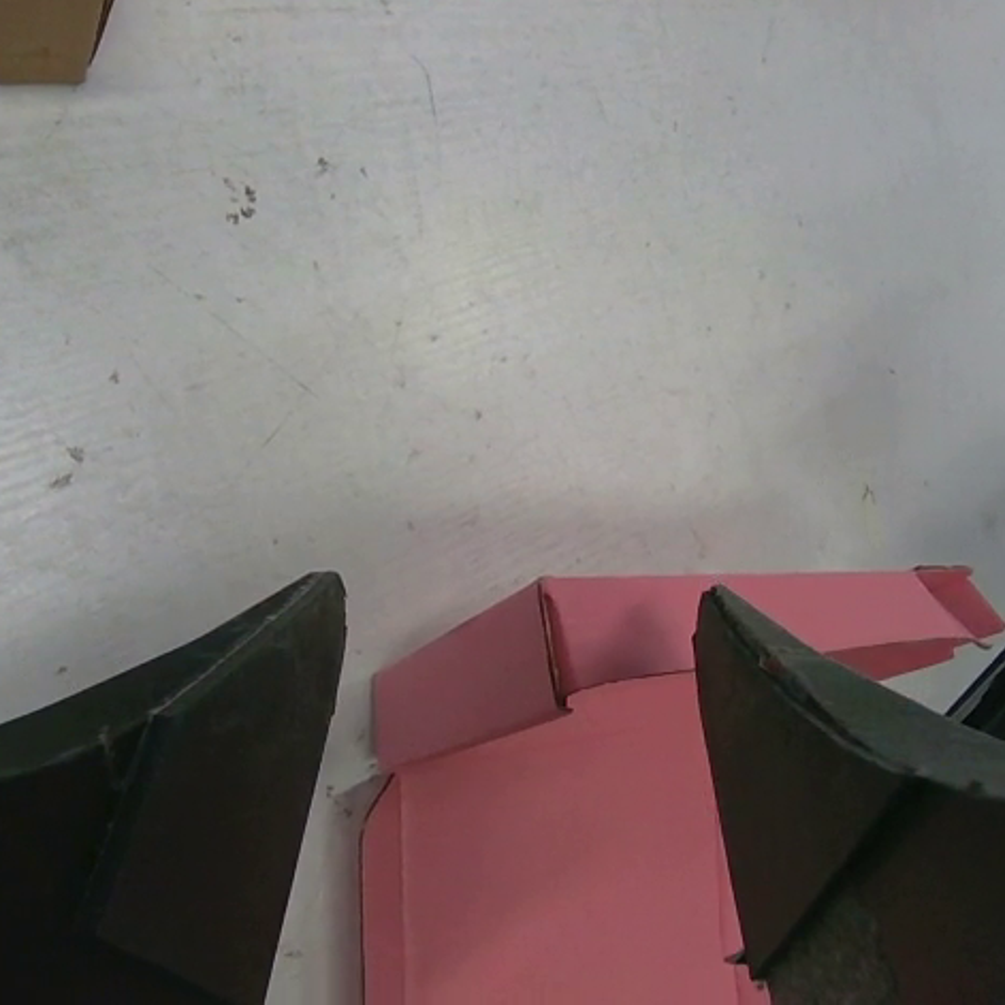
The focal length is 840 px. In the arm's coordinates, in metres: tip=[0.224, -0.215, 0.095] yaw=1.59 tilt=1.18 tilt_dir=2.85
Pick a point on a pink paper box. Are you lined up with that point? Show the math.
Pink paper box: pixel (545, 867)
Where the gripper would land if it went straight down: (342, 617)
Offset right in the image ~ 0.066 m
Offset up in the image ~ -0.068 m
Image right, in the arm's axes = (cos(yaw), sin(yaw)) = (cos(1.59), sin(1.59)) = (-0.019, 1.000)
Image up, in the arm's axes = (-sin(yaw), cos(yaw)) = (-1.000, -0.019)
Move = offset right * image right + offset up * image up = 0.066 * (-0.019, 1.000) + (-0.068) * (-1.000, -0.019) = (0.067, 0.067) m
Target = tip + move = (0.224, -0.215) + (0.067, 0.067) = (0.291, -0.148) m
Length of the move = sqrt(0.067**2 + 0.067**2) = 0.095 m
Lined up (within 0.02 m)? 0.095 >= 0.02, so no
